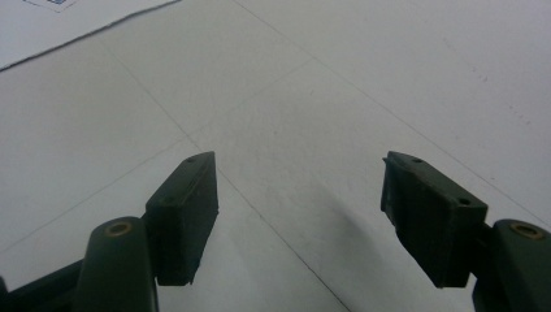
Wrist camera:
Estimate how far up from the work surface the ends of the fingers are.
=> 18mm.
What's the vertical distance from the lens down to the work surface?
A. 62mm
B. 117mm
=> B
